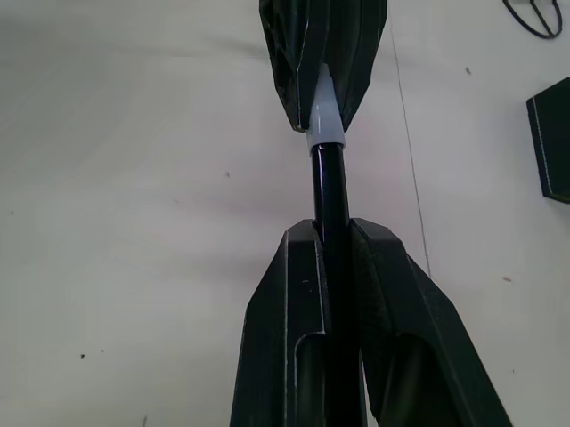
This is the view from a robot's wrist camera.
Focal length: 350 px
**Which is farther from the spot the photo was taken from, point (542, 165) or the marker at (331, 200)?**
point (542, 165)

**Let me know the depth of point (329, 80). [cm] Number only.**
10.4

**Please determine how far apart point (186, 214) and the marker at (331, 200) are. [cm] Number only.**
12.4

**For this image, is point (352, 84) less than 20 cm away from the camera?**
yes

